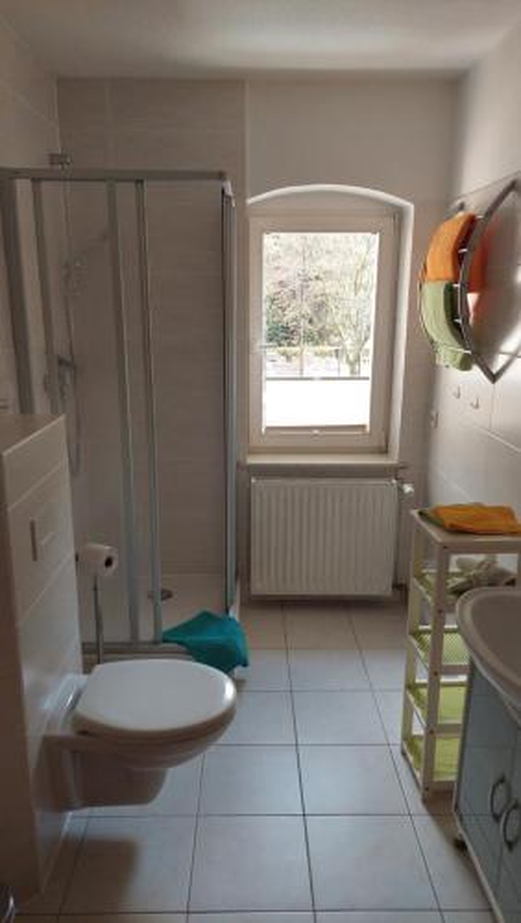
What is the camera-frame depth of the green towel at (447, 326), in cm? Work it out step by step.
Opposite edges: (433, 281), (452, 369)
True size parallel to the image plane ≈ 33.1 cm
Apparent size = sqrt((452 - 433)^2 + (369 - 281)^2) = 90 px
Focal length ≈ 620 px
Depth = focal length * true size / apparent size = 620 * 33.1 / 90 = 228.0 cm
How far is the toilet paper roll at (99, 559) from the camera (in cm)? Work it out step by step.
Opposite edges: (76, 559), (117, 559)
True size parallel to the image plane ≈ 14.0 cm
Apparent size = 117 - 76 = 41 px
Depth = focal length * true size / apparent size = 620 * 14.0 / 41 = 211.7 cm
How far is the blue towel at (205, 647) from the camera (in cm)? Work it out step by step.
Opposite edges: (164, 630), (247, 666)
True size parallel to the image plane ≈ 36.8 cm
Apparent size = sqrt((247 - 164)^2 + (666 - 630)^2) = 90 px
Depth = focal length * true size / apparent size = 620 * 36.8 / 90 = 253.5 cm
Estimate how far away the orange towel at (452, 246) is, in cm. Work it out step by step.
Opposite edges: (461, 211), (439, 282)
True size parallel to the image plane ≈ 26.2 cm
Apparent size = sqrt((461 - 439)^2 + (282 - 211)^2) = 74 px
Depth = focal length * true size / apparent size = 620 * 26.2 / 74 = 219.5 cm
